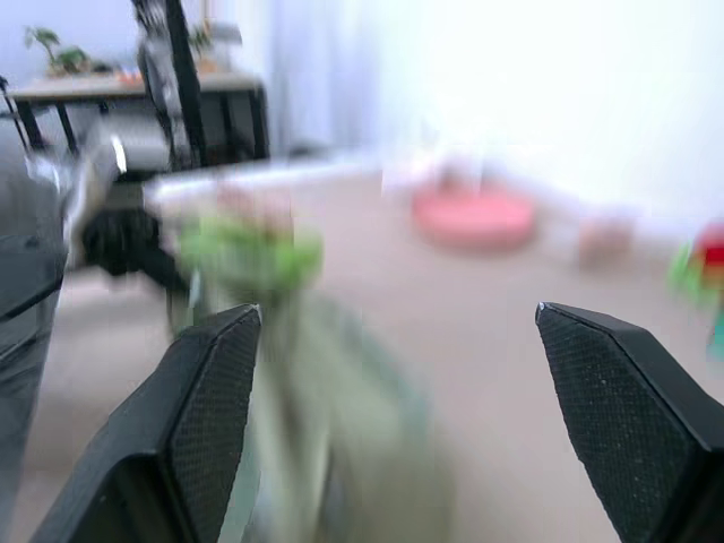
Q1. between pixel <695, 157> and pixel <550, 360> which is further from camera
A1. Pixel <695, 157>.

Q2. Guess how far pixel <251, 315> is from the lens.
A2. About 0.103 m.

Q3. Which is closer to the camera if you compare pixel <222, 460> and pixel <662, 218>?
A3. Pixel <222, 460>.

